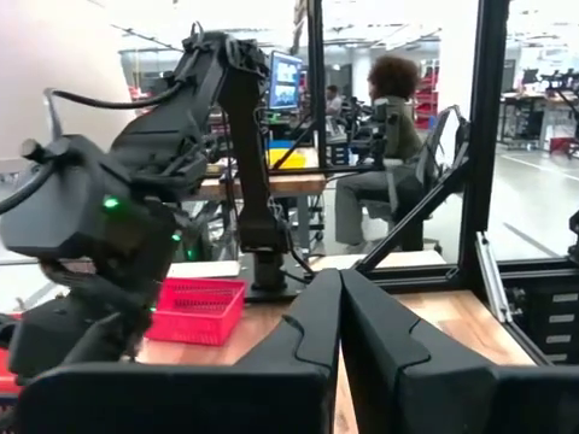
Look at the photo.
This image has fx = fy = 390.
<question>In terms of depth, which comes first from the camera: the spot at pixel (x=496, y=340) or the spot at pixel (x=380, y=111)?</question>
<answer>the spot at pixel (x=496, y=340)</answer>
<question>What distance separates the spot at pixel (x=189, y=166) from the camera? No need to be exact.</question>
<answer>30 cm</answer>
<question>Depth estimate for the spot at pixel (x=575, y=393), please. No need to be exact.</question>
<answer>3 cm</answer>
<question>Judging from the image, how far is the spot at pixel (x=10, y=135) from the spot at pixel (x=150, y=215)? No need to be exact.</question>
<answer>29 cm</answer>
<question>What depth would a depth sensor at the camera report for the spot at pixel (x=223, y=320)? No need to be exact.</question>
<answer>57 cm</answer>
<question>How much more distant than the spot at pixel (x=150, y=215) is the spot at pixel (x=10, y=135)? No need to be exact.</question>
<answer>17 cm</answer>
